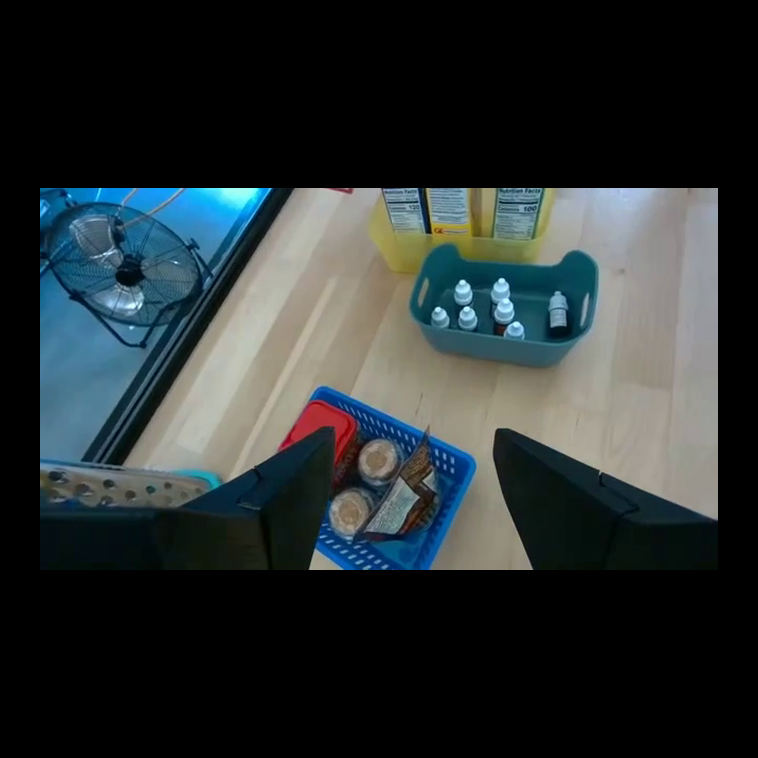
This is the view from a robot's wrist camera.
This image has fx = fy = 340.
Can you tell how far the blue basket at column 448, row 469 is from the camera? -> 0.277 m
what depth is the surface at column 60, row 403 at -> 1.731 m
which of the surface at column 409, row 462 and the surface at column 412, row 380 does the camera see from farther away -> The surface at column 412, row 380
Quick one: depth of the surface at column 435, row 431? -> 0.327 m
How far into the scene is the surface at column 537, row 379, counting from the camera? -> 0.324 m
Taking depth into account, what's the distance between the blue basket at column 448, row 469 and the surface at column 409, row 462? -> 0.077 m
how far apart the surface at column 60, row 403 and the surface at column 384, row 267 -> 2.109 m
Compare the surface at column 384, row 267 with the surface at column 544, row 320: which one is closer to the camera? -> The surface at column 544, row 320
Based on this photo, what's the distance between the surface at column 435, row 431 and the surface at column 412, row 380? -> 0.060 m
